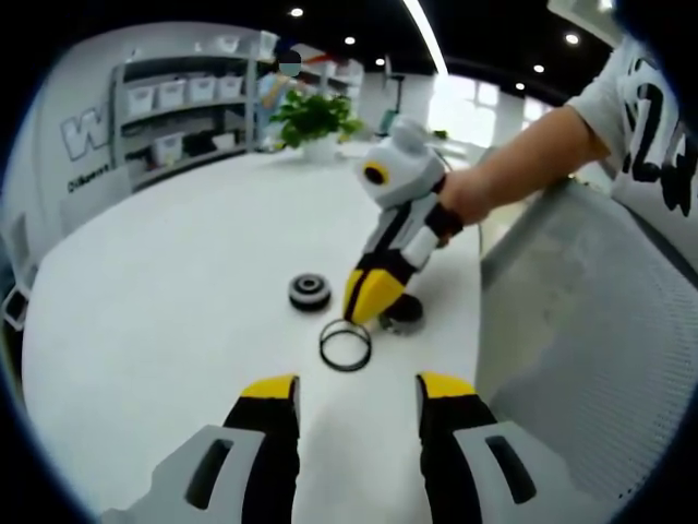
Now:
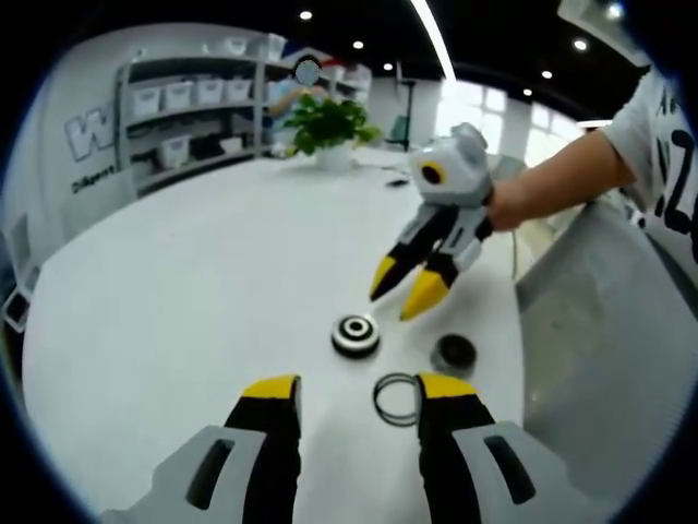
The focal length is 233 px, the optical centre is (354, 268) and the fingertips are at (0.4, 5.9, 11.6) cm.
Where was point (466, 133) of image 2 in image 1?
[401, 126]
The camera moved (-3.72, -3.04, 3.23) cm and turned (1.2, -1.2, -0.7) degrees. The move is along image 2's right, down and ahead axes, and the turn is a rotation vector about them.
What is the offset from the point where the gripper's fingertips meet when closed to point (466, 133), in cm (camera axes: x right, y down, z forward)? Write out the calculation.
In image 1: (401, 126)
Lens distortion: too large to triangulate
Depth by eye ≈ 17.0 cm
Right of the camera ≈ 10.3 cm
Down from the camera ≈ -12.4 cm
From the fingertips = (right, down, depth) - fingertips = (10.3, -12.4, 17.0) - (0.4, 5.9, 11.6) = (9.9, -18.3, 5.4) cm
Would closing now pinch that exact spot? no
